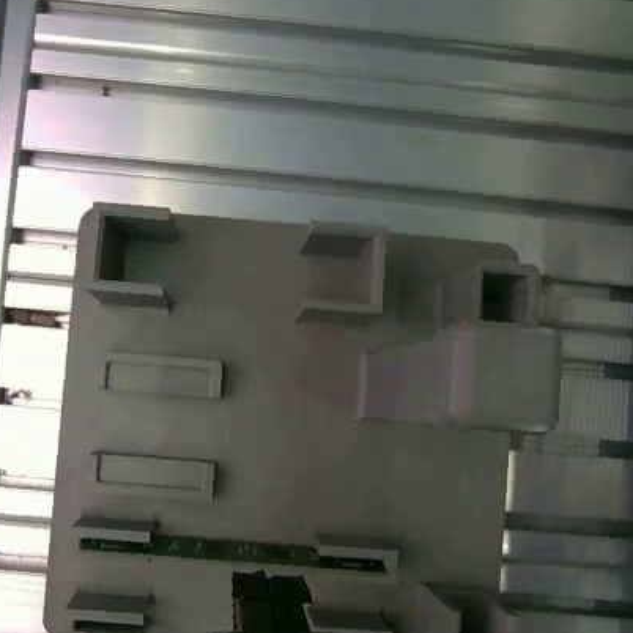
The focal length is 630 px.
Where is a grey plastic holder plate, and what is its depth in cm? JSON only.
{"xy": [240, 389], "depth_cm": 30.0}
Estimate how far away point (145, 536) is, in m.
0.273
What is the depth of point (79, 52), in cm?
31.6
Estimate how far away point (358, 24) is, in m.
0.318
